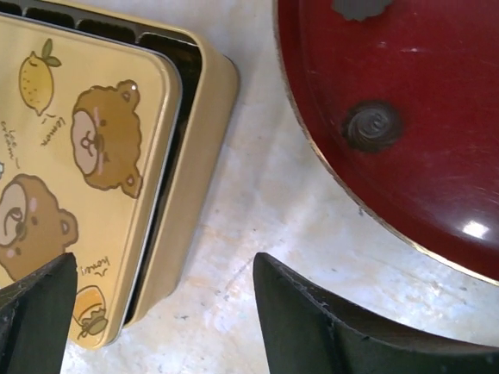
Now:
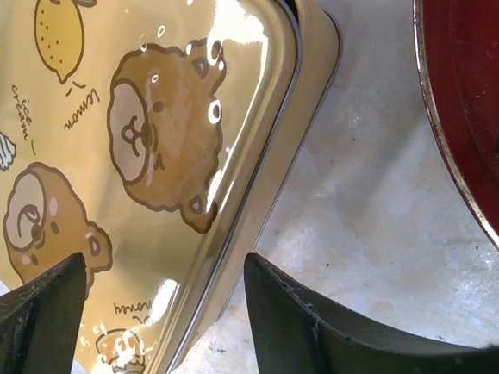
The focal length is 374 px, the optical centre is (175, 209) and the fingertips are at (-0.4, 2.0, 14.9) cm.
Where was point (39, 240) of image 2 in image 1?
[22, 234]
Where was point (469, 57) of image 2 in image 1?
[318, 81]
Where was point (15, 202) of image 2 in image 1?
[2, 208]
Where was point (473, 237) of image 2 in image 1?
[340, 194]
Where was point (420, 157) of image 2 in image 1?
[301, 145]
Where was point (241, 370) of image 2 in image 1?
[201, 330]
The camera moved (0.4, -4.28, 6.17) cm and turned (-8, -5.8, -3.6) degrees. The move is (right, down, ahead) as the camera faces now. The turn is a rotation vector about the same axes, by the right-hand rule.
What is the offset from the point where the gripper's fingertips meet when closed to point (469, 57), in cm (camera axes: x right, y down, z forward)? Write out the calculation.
In image 1: (318, 81)
Lens distortion: small
With the camera's turn undone = (318, 81) rotated by (8, 5.8, 3.6) degrees = (384, 23)
Parallax in x = 384 − 469 = -85 px
Pixels from centre = 384 − 175 = 209 px
Depth = (focal length × move right − pixels from centre × move ahead) / parallax = (374 × 0.4 − 209 × 6.17) / (-85) = (149.6 − 1289.53) / (-85) = -1139.93 / (-85) = 13.4 cm
Right of the camera ≈ 10.7 cm
Down from the camera ≈ -5.5 cm
Offset = (right, down, depth) − fingertips = (10.7, -5.5, 13.4) − (-0.4, 2.0, 14.9) = (11.1, -7.5, -1.5) cm
If I closed now, would that point be between the fingertips? no
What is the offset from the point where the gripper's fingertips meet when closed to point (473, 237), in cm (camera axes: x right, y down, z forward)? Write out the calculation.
In image 1: (340, 194)
Lens distortion: small
With the camera's turn undone = (340, 194) rotated by (8, 5.8, 3.6) degrees = (393, 151)
Parallax in y = 151 − 237 = -86 px
Pixels from centre = 151 − 209 = -58 px
Depth = (focal length × move down − pixels from centre × move ahead) / parallax = (374 × (-4.28) − (-58) × 6.17) / (-86) = (-1600.72 − (-357.86)) / (-86) = -1242.86 / (-86) = 14.5 cm
Right of the camera ≈ 11.8 cm
Down from the camera ≈ 1.1 cm
Offset = (right, down, depth) − fingertips = (11.8, 1.1, 14.5) − (-0.4, 2.0, 14.9) = (12.2, -0.9, -0.4) cm
If I closed now, would that point be between the fingertips? no
